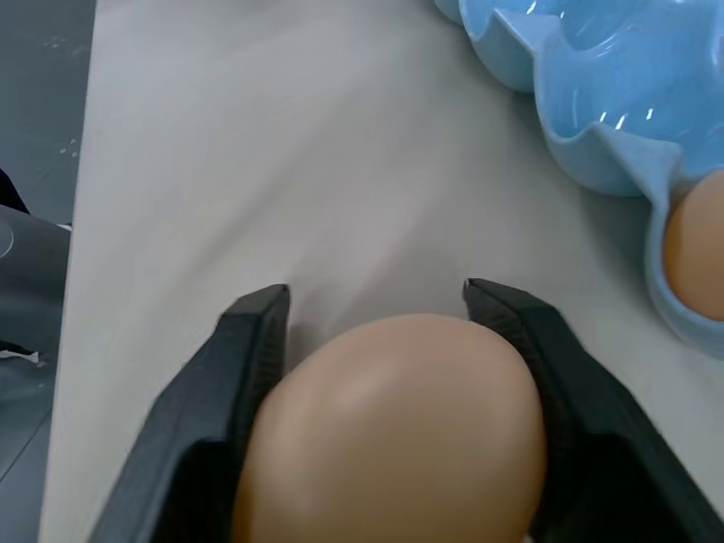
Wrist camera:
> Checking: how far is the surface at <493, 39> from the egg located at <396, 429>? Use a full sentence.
Measured in 3D, the distance from the surface at <493, 39> to the egg located at <396, 429> is 11.1 cm.
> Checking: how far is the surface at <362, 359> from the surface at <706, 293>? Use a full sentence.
Measured in 3D, the distance from the surface at <362, 359> to the surface at <706, 293> is 6.5 cm.
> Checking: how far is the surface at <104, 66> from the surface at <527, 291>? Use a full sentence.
Measured in 3D, the distance from the surface at <104, 66> to the surface at <527, 291> is 18.0 cm.
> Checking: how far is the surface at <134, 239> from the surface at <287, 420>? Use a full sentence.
Measured in 3D, the distance from the surface at <134, 239> to the surface at <287, 420> is 8.4 cm.
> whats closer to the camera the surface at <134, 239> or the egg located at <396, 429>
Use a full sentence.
In the depth comparison of the surface at <134, 239> and the egg located at <396, 429>, the closer one is the egg located at <396, 429>.
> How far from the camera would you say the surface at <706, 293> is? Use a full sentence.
The surface at <706, 293> lies at roughly 8.1 cm from the camera.
